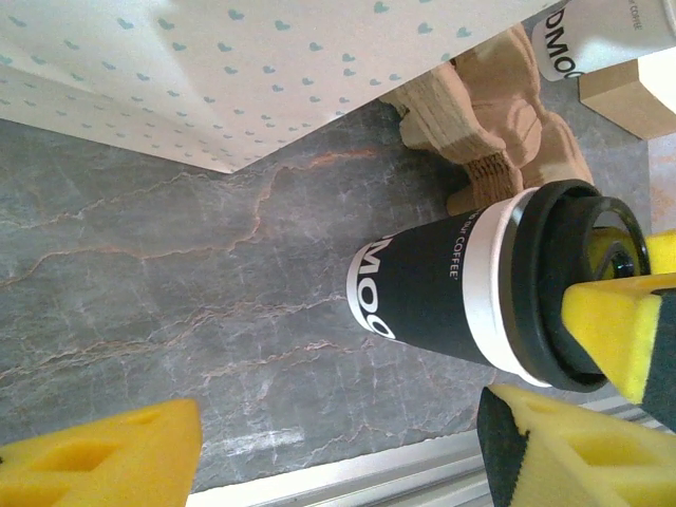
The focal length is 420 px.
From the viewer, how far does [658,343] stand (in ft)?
0.367

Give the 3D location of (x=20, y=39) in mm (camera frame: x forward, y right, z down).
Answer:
(107, -81, -56)

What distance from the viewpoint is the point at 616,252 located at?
16.7 cm

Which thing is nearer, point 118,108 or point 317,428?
point 118,108

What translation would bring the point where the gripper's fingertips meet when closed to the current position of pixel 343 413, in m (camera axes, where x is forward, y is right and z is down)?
(0.154, 0.005, 0.060)

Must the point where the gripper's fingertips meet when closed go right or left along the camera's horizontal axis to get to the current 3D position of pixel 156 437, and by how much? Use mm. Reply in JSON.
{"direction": "left", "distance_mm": 33}

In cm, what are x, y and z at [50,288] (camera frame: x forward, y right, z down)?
(16.6, -11.4, 1.4)

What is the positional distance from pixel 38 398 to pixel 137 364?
0.122 ft

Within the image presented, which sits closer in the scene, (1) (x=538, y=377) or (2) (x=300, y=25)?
(2) (x=300, y=25)

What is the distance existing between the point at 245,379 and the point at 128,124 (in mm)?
131

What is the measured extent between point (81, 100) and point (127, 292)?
0.081 m

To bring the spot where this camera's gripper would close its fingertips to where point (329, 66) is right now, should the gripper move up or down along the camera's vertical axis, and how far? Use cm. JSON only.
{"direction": "up", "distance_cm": 8.5}

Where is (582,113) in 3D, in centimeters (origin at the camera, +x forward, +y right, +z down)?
(47.5, 28.8, -16.3)

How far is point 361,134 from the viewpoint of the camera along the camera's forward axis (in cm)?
27.1

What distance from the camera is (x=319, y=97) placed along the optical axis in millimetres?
127

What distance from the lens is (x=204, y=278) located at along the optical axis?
0.204m

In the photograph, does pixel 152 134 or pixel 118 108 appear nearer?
pixel 118 108

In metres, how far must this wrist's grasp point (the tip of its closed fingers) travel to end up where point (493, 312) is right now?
0.086

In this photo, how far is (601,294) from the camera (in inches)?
5.06

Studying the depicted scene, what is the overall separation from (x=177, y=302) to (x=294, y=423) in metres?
0.093

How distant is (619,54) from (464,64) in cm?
19.6

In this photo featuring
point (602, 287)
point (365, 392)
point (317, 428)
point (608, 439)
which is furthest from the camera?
point (365, 392)

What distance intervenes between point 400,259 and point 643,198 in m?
0.552

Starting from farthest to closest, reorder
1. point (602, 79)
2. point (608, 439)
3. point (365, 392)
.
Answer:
point (602, 79)
point (365, 392)
point (608, 439)

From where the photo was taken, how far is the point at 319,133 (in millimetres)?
251

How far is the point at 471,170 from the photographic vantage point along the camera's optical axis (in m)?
0.268

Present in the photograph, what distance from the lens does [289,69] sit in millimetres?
112
